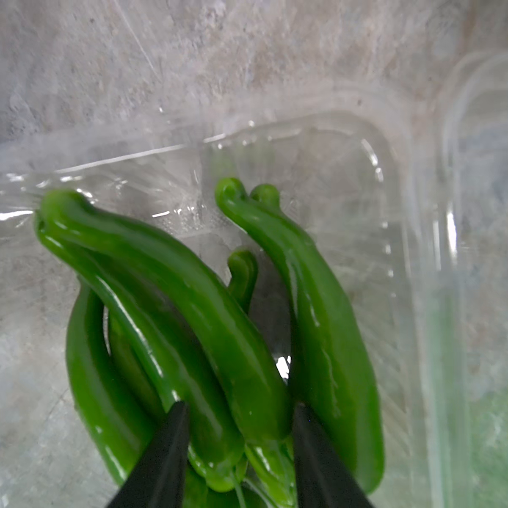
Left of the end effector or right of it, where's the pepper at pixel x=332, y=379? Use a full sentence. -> The pepper at pixel x=332, y=379 lies to the gripper's right.
